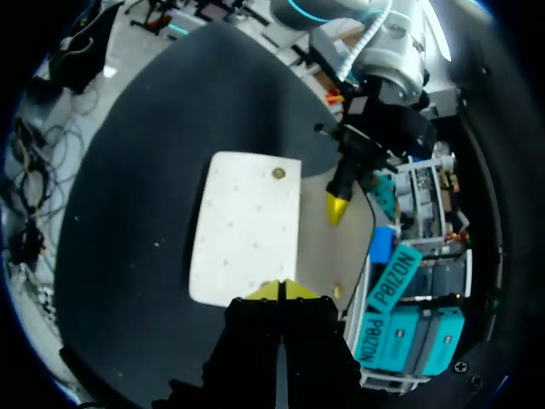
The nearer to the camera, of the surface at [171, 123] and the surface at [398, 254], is the surface at [171, 123].
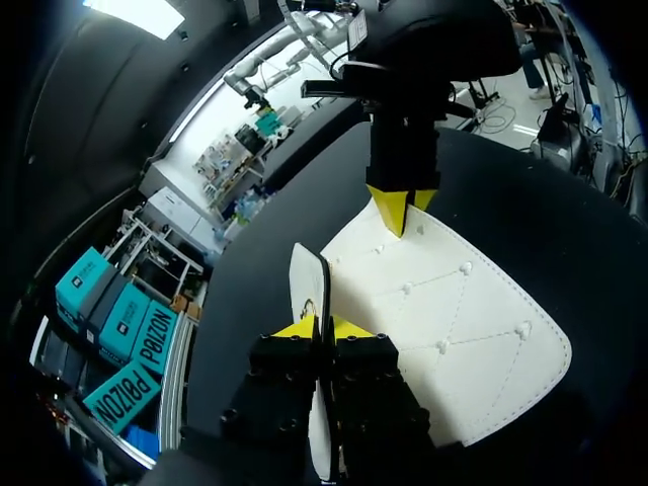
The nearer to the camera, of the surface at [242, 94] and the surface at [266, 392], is the surface at [266, 392].
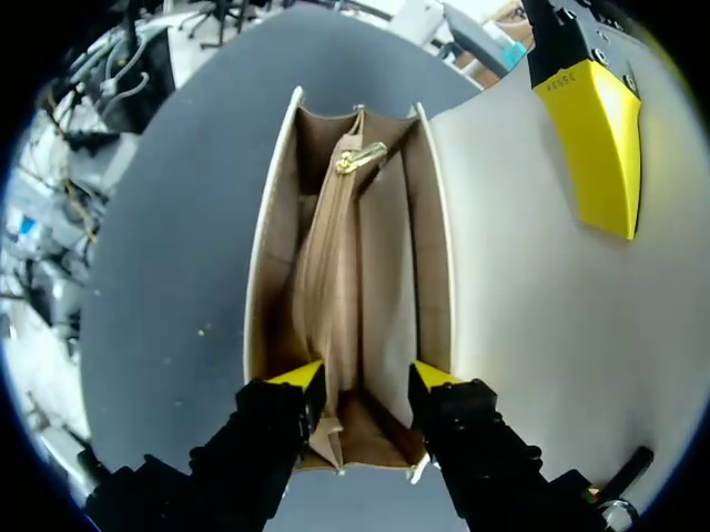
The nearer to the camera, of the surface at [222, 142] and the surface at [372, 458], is the surface at [372, 458].
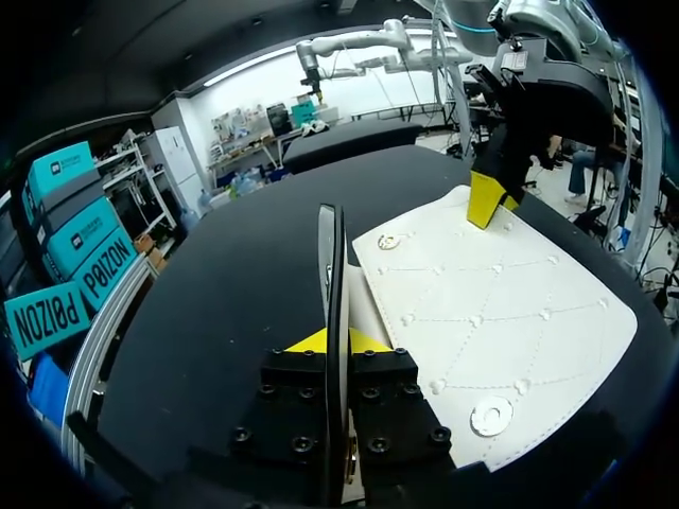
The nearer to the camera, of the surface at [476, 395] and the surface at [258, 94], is the surface at [476, 395].
